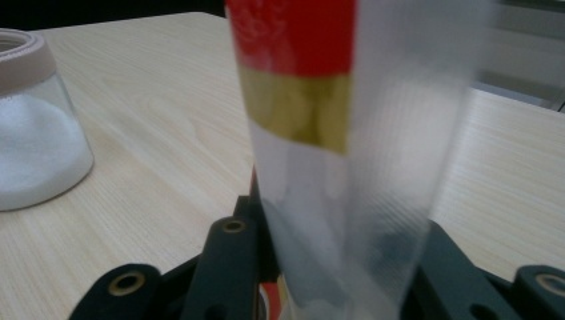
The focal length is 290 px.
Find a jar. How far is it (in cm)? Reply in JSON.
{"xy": [32, 146], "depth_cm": 17.4}
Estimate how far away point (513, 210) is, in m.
0.21
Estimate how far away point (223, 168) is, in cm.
23.2
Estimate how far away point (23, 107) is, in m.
0.16
